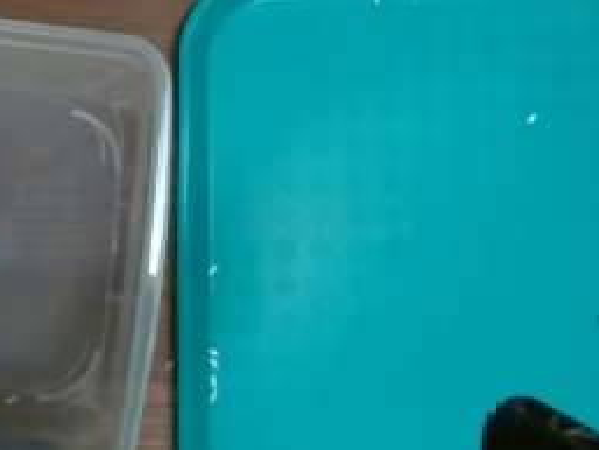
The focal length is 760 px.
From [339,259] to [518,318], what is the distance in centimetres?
9.3

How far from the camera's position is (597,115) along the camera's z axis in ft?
1.391

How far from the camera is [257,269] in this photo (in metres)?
0.391

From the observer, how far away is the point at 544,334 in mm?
417

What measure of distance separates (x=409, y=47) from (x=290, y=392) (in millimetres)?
186

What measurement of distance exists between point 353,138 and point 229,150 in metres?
0.063

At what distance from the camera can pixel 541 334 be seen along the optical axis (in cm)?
41.7

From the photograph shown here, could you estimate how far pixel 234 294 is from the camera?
38.8 cm

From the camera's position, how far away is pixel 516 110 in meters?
0.416

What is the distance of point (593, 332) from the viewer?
42.2cm

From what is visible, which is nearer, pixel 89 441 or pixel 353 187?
pixel 89 441

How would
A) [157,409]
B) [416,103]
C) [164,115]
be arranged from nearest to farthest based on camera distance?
1. [164,115]
2. [157,409]
3. [416,103]

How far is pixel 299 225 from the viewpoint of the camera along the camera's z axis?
395mm

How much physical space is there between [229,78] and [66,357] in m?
0.165

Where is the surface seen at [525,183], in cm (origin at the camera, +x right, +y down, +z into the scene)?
(11.0, -2.2, 41.6)

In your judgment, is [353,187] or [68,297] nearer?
[68,297]

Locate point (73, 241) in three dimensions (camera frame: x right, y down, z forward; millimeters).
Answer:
(-114, 9, 372)

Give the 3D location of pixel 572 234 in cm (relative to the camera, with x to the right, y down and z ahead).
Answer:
(13.2, 0.3, 42.0)

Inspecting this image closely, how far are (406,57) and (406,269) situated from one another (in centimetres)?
10.8

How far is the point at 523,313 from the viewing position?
16.35 inches

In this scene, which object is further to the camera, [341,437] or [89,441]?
[341,437]

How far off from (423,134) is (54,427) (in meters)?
0.237

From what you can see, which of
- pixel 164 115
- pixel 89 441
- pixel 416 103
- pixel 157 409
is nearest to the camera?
pixel 164 115
